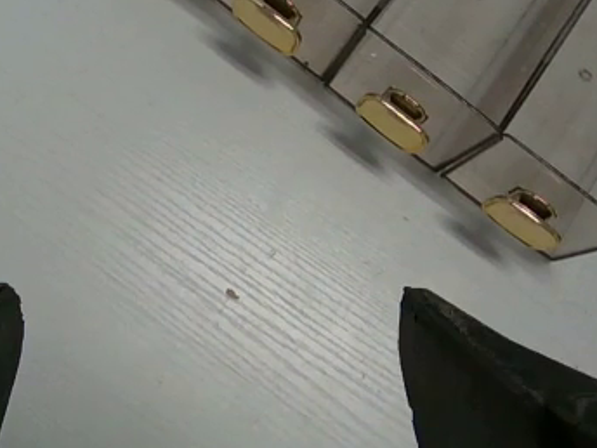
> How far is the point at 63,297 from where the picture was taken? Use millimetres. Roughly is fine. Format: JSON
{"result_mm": 315}
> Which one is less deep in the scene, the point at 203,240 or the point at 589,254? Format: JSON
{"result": "point at 203,240"}
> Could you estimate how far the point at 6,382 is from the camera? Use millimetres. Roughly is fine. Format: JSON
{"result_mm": 136}
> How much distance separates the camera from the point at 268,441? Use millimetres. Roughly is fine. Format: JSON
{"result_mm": 325}
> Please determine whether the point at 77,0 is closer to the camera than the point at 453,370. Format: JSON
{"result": false}
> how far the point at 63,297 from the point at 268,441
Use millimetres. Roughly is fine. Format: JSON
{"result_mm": 119}
